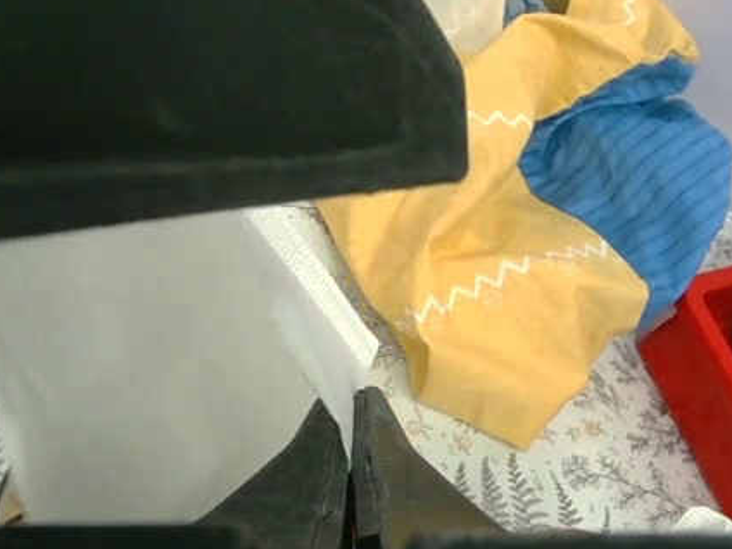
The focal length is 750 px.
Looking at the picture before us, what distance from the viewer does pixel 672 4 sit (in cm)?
59.6

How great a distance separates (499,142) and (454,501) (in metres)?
0.406

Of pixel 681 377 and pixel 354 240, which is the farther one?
pixel 681 377

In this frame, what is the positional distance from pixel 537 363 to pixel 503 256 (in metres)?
0.069

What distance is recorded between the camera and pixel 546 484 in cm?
46.7

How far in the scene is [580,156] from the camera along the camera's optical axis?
0.540m

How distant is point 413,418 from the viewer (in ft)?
1.507

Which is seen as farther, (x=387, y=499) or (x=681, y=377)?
(x=681, y=377)

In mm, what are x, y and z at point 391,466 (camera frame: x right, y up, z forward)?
(3, -25, 97)

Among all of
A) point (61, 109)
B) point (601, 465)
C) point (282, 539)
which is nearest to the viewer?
point (61, 109)

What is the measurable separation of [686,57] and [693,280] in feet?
0.510

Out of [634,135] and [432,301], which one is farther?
[634,135]

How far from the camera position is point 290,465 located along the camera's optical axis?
0.321ft

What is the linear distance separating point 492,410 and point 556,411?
43mm

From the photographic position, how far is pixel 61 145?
5.0 centimetres

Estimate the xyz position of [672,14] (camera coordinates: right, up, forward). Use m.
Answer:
(0.227, 0.192, 0.563)

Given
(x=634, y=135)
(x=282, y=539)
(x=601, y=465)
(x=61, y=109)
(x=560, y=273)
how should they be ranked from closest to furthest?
1. (x=61, y=109)
2. (x=282, y=539)
3. (x=560, y=273)
4. (x=601, y=465)
5. (x=634, y=135)

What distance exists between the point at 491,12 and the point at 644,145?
14.5 centimetres

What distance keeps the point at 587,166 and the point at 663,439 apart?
199mm

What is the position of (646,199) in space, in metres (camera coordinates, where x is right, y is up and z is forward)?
(0.190, 0.050, 0.509)

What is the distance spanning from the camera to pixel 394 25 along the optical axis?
0.071 m

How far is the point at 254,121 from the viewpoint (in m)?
0.061

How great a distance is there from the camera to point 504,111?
483 millimetres
